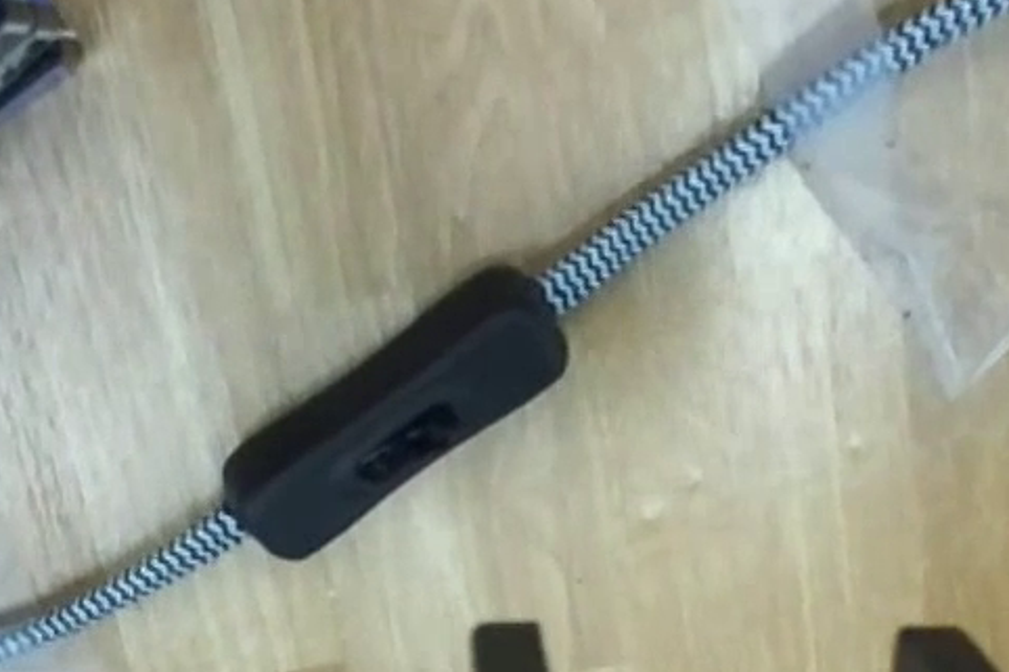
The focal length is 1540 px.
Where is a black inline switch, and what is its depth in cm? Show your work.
Location: (467, 363)
Opposite edges: (243, 525), (547, 305)
Span in pixels = sqrt((547 - 243)^2 + (525 - 305)^2) = 375 px
Real span: about 5.8 cm
Distance from the camera = focal length * real span / span in pixels = 1540 * 5.8 / 375 = 23.8 cm
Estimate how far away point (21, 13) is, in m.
0.190
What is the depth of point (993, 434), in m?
0.258
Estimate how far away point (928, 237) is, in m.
0.246
